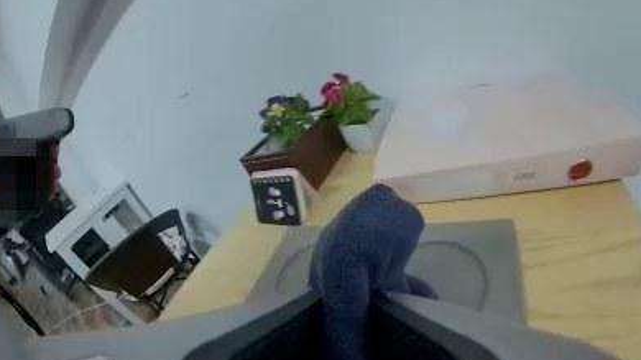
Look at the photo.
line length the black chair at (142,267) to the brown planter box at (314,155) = 0.931 metres
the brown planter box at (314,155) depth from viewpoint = 0.432 metres
